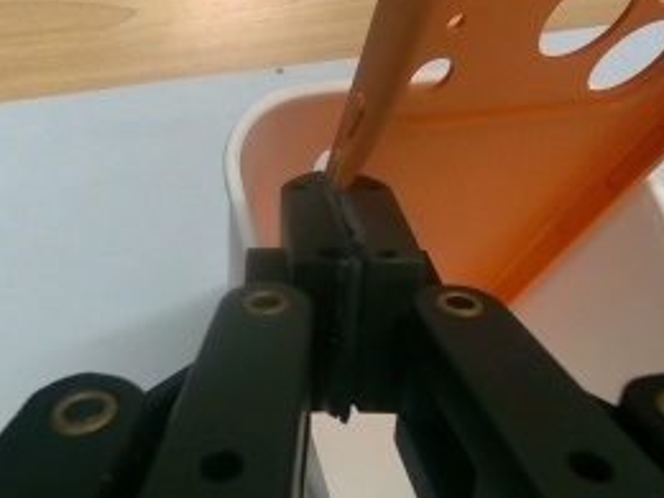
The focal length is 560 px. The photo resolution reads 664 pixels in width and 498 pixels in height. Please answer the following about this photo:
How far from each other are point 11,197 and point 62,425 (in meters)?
0.163

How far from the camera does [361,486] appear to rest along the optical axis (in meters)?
0.178

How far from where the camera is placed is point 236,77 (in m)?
0.234

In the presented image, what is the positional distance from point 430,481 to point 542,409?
0.025 m

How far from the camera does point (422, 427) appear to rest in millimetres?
83

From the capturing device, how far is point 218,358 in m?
0.068

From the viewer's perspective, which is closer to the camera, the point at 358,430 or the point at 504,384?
the point at 504,384

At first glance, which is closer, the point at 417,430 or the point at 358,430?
the point at 417,430

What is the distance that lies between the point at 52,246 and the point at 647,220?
180 millimetres

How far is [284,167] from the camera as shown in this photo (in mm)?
130

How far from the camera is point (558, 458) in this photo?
2.15 inches

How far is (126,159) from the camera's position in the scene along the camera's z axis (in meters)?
0.208

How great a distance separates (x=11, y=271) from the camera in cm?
18.2

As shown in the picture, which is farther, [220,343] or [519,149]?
[519,149]

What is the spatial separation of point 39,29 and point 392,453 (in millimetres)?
238

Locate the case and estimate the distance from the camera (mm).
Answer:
(529,128), 130 mm

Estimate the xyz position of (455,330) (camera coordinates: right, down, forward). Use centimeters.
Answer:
(1.7, 1.1, 7.6)

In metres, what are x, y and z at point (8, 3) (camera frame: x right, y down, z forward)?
(-0.150, -0.114, 0.250)
